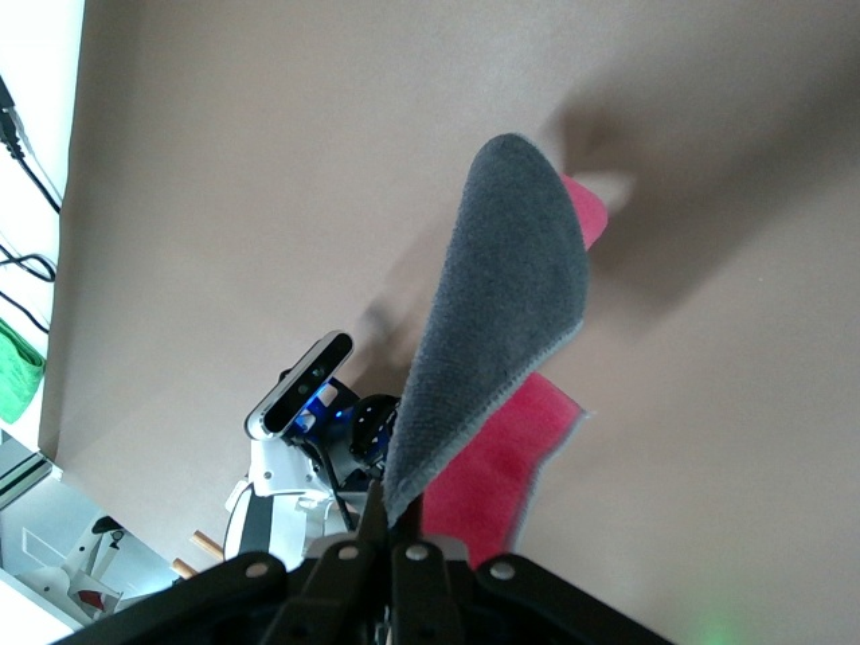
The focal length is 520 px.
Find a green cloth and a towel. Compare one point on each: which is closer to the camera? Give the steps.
Green cloth: at (22, 366), depth ≈ 85.4 cm
Towel: at (508, 303), depth ≈ 16.6 cm
Compare the depths: 16.6 < 85.4
Closer to the camera: towel
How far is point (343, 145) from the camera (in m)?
0.437
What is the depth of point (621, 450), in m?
0.489
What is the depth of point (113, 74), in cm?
49.0
